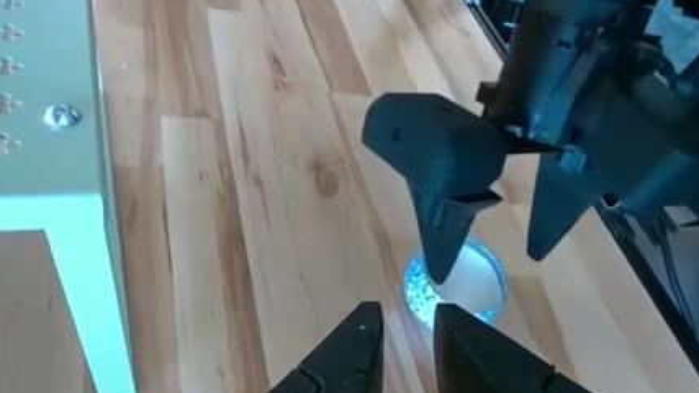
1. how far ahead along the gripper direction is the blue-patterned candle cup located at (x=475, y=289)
Close to 0.20 metres.
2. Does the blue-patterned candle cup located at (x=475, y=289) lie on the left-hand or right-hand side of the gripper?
Right, I think.
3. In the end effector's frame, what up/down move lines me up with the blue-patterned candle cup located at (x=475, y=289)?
It's 0.08 metres down.
